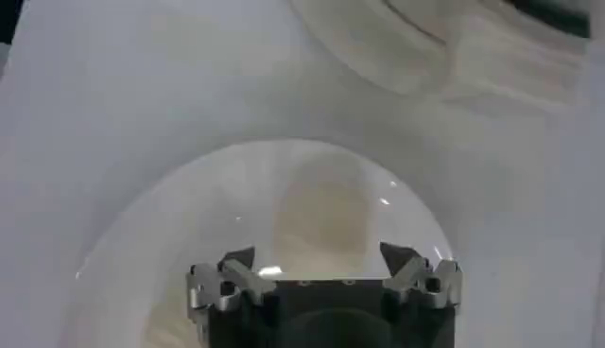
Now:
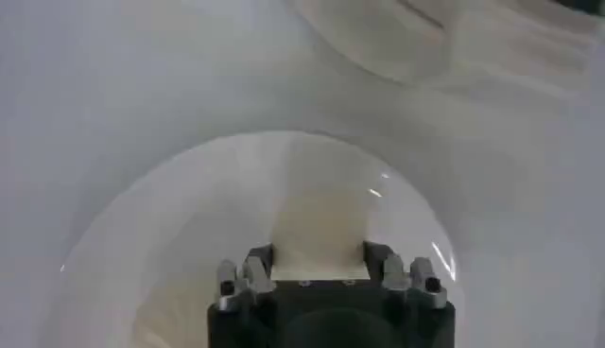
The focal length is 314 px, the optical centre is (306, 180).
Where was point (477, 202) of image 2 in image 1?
[475, 207]
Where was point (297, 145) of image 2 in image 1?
[302, 153]
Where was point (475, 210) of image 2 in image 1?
[474, 215]
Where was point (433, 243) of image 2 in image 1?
[435, 247]
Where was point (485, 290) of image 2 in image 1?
[483, 293]
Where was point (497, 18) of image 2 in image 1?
[496, 38]
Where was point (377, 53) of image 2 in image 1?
[379, 65]
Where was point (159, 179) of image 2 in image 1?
[169, 187]
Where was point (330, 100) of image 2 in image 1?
[333, 110]
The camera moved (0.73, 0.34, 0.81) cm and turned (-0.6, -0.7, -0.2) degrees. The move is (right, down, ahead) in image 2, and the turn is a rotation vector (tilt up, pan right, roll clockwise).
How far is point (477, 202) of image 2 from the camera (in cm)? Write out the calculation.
In image 1: (475, 207)
Lens distortion: small
Corrected for the turn = (475, 207) rotated by (0.6, 0.7, 0.2) degrees = (480, 204)
Parallax in x = 480 - 477 = 3 px, too small to triangulate
Estimated depth ≈ 31.5 cm
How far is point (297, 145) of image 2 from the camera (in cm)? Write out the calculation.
In image 1: (302, 153)
Lens distortion: small
Corrected for the turn = (302, 153) rotated by (0.6, 0.7, 0.2) degrees = (306, 150)
Parallax in x = 306 - 297 = 9 px, too small to triangulate
Estimated depth ≈ 24.3 cm
